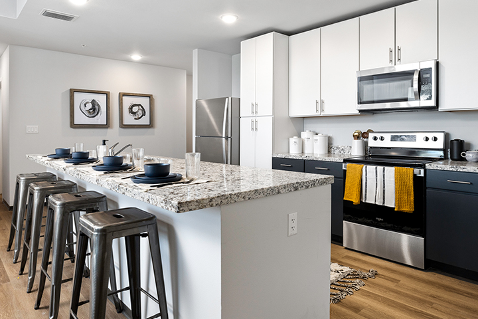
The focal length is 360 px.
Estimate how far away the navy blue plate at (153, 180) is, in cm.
161.9
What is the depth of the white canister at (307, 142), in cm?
401.6
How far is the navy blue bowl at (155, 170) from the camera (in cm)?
167.2
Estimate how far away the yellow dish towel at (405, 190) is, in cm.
285.2
